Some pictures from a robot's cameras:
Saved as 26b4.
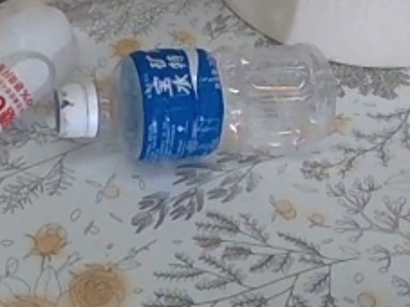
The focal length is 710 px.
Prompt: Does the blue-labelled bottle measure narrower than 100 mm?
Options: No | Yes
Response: Yes

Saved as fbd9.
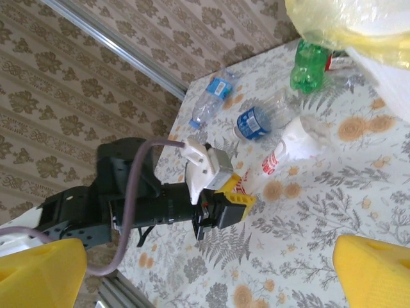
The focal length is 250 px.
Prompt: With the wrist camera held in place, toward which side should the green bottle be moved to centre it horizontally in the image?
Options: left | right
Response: left

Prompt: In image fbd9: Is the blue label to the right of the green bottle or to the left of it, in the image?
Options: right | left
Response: left

